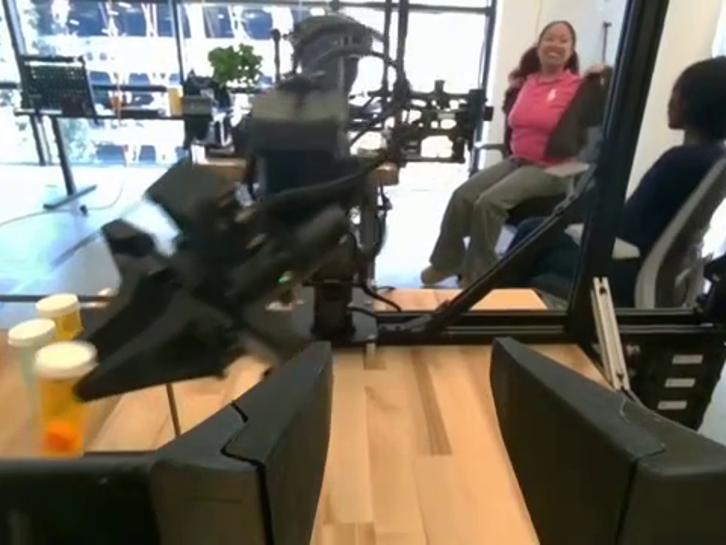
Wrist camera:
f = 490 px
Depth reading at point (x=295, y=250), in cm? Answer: Roughly 32 cm.
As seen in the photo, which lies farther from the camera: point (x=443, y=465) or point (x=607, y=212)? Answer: Point (x=607, y=212).
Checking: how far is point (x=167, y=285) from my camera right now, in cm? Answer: Roughly 30 cm.
